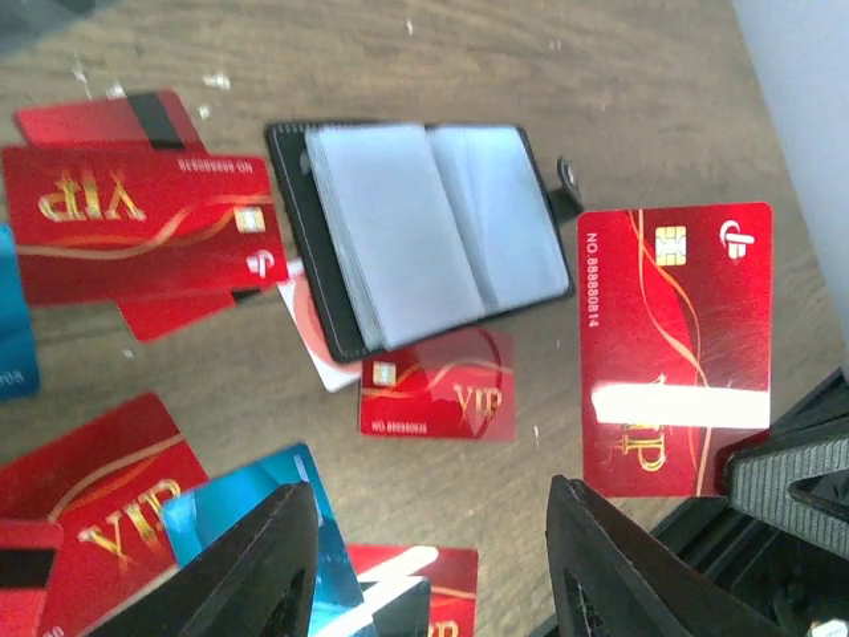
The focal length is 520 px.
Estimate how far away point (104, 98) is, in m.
0.18
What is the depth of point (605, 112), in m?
0.36
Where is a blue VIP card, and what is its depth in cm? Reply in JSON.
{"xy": [199, 516], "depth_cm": 17.3}
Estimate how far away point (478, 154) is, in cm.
27.0
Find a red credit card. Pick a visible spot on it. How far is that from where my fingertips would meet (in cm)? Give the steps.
Where the fingertips would meet: at (433, 512), depth ≈ 9.5 cm
Red credit card: at (116, 224), depth ≈ 17.6 cm
Forward = object depth − fingertip depth = 17.6 − 9.5 = 8.1 cm
Right of the fingertips ≈ -10.8 cm
Down from the fingertips ≈ -6.8 cm
Total distance = √(forward² + right² + down²) = √(8.1² + (-10.8)² + (-6.8)²) = 15.1 cm
